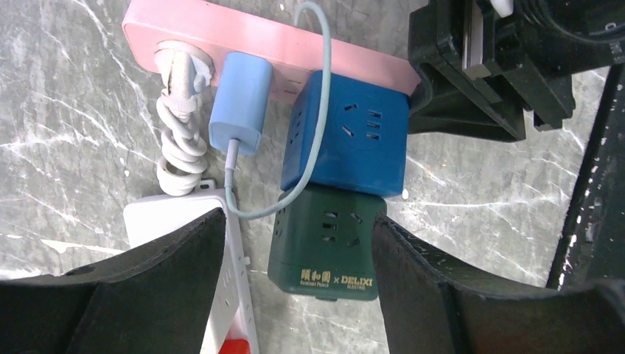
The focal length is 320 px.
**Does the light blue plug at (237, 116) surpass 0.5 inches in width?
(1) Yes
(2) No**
(1)

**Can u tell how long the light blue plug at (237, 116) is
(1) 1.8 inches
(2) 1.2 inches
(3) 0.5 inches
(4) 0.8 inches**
(1)

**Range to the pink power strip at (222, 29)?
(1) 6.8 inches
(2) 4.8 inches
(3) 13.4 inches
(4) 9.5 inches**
(1)

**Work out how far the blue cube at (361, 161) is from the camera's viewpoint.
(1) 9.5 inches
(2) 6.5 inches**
(2)

